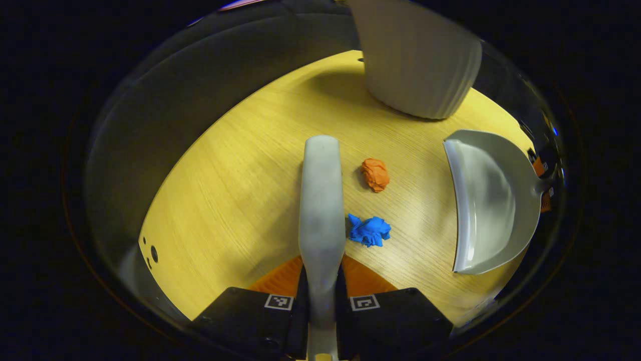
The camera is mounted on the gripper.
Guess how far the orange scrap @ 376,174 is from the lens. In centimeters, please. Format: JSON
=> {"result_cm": 16.2}
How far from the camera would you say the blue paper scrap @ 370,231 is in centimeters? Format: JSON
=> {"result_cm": 13.2}
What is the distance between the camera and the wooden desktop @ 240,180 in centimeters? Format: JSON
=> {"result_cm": 21.6}
